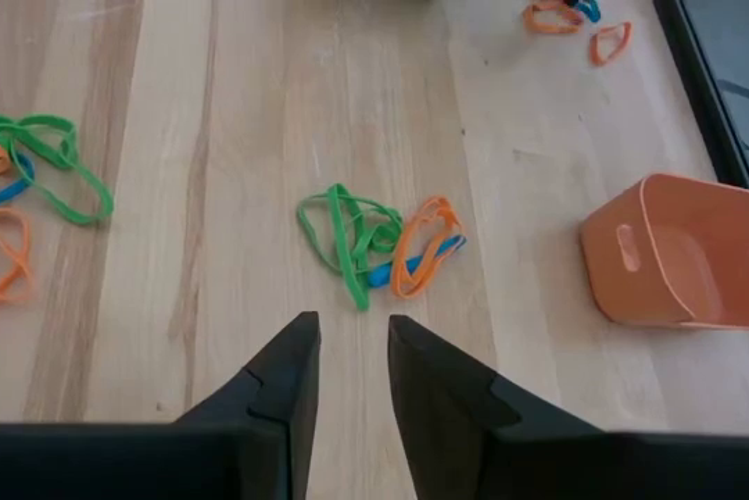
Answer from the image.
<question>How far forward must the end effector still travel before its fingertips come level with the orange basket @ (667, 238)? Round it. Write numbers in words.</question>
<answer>Ten inches.</answer>
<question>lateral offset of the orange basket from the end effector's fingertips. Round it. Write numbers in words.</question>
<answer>Right: eleven inches.</answer>
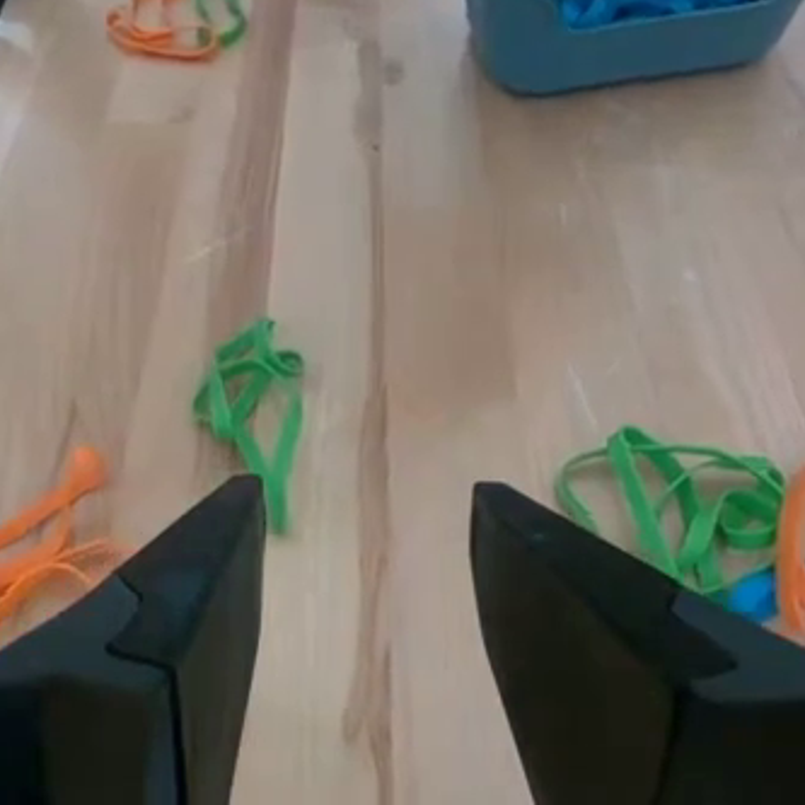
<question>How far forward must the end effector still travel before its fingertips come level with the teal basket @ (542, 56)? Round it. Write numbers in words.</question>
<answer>Eleven inches.</answer>
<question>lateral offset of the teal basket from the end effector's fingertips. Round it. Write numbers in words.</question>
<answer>Right: four inches.</answer>
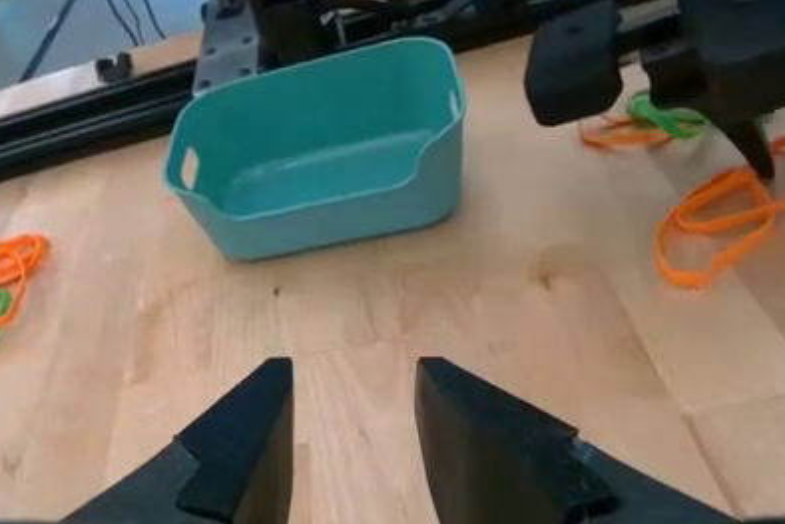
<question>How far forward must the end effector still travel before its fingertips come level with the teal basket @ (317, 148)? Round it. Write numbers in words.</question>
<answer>Twelve inches.</answer>
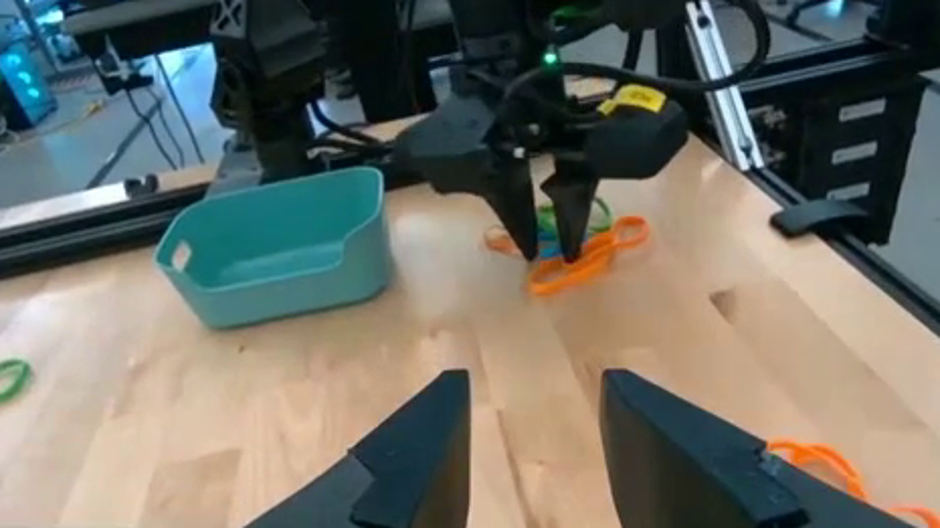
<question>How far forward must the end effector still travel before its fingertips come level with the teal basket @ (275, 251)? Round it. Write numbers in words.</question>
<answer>Fifteen inches.</answer>
